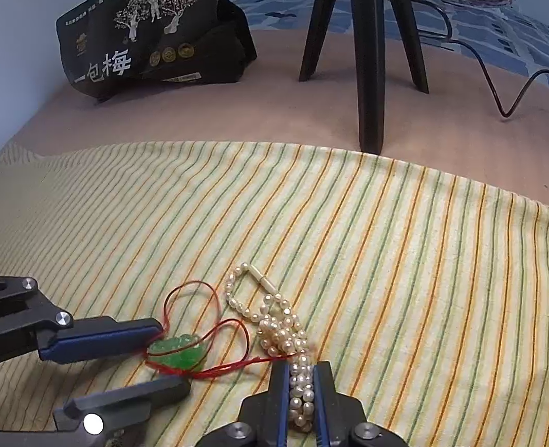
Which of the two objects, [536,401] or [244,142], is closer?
[536,401]

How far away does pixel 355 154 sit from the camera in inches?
7.21

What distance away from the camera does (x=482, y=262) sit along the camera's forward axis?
0.129 m

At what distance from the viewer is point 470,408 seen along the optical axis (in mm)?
89

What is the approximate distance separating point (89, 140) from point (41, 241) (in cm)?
12.9

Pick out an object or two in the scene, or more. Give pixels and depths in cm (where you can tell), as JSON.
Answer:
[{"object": "pale blue wall", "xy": [11, 6]}, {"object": "striped cloth", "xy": [395, 263], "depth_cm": 13.6}]

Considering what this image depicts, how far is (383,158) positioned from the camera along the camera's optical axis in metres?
0.177

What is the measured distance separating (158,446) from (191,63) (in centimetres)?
31.1

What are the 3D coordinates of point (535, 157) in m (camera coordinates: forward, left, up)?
(0.180, -0.196, 0.064)

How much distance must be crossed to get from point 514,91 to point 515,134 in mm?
102

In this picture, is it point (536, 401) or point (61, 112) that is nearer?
point (536, 401)

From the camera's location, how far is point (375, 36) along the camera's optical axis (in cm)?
16.6

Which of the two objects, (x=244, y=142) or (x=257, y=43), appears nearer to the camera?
(x=244, y=142)

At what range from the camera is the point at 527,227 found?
0.454ft

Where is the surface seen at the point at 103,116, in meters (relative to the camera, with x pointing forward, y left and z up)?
(0.315, 0.195, 0.132)

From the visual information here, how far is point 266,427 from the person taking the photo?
7.2 centimetres

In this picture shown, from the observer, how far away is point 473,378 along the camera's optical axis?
96mm

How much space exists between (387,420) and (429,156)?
162 millimetres
